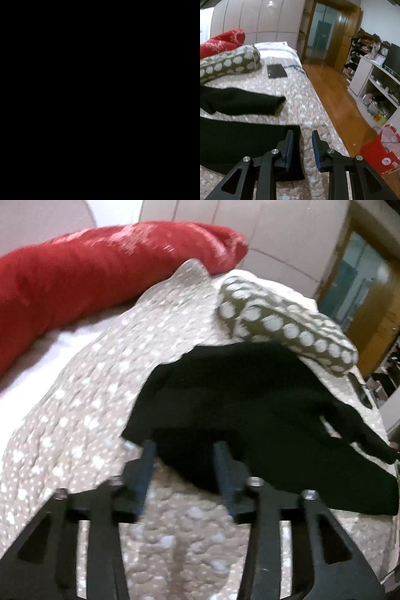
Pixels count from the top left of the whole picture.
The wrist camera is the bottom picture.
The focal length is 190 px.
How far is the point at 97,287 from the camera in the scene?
0.26 metres

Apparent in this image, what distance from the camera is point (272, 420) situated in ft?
0.83

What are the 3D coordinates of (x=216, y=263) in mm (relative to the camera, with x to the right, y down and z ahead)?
(86, -576, 653)

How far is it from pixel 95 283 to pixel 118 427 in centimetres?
25.8

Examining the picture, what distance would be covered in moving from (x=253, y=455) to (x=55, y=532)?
0.21 metres

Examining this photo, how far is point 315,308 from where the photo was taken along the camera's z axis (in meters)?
1.01

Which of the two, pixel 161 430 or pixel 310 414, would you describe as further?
pixel 310 414

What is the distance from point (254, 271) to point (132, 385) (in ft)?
6.86

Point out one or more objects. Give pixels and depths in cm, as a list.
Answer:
- red bolster [57,280]: 17.9 cm
- dotted beige quilt [87,397]: 20.2 cm
- green dotted pillow [287,329]: 34.8 cm

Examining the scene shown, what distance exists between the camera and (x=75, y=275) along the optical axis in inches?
8.03

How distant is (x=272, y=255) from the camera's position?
57.38 inches

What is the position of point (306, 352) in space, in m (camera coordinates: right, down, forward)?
(0.261, -0.115, 0.398)

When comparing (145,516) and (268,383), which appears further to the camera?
(268,383)

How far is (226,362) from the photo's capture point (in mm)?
251

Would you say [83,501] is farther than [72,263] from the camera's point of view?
No

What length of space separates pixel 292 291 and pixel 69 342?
4.432ft

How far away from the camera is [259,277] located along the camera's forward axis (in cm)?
168.8

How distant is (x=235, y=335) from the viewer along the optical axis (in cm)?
38.1
